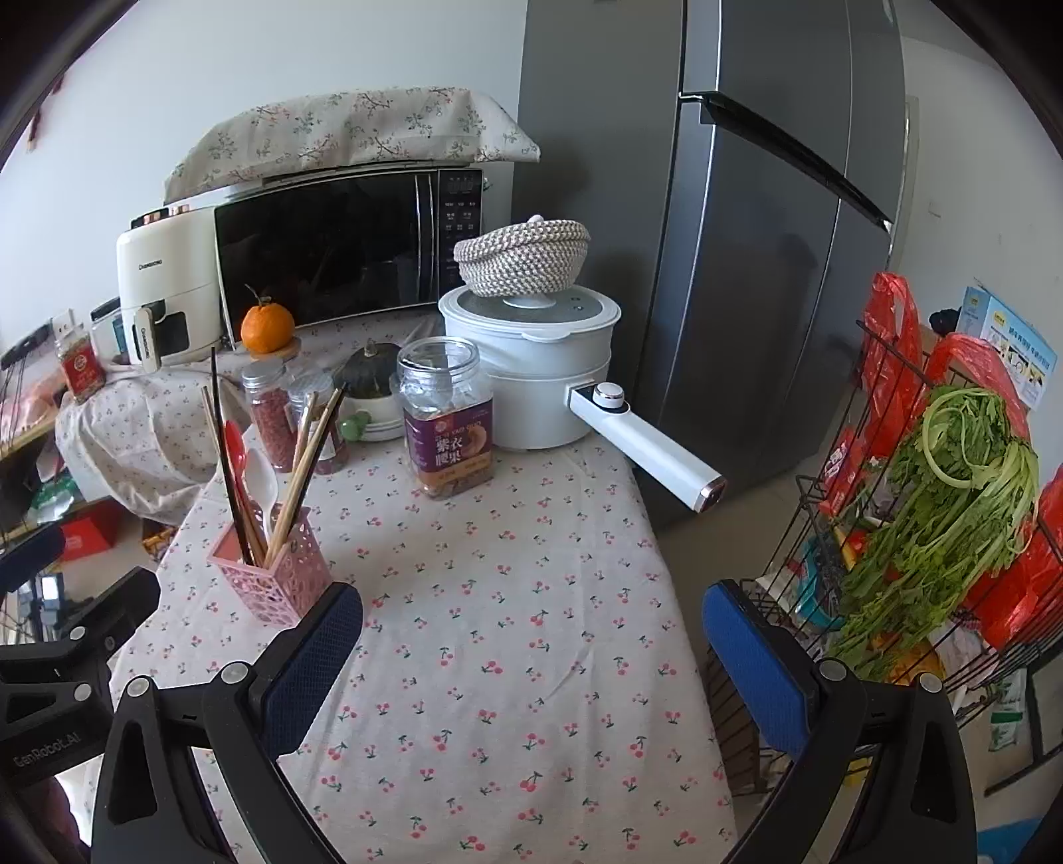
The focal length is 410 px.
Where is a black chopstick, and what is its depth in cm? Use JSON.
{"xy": [225, 458], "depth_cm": 27.7}
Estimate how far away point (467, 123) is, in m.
0.457
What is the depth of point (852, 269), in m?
0.631
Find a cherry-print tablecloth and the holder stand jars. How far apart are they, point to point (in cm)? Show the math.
Cherry-print tablecloth: pixel (519, 597), depth ≈ 37.0 cm
Holder stand jars: pixel (446, 415), depth ≈ 39.9 cm
Gap in the image plane ≈ 18.9 cm
Depth gap = 39.9 - 37.0 = 2.9 cm
Total distance = √(gap in the image plane² + depth gap²) = √(18.9² + 2.9²) = 19.1 cm
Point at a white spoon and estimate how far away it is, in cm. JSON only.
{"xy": [261, 479], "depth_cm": 29.6}
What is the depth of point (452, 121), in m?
0.445
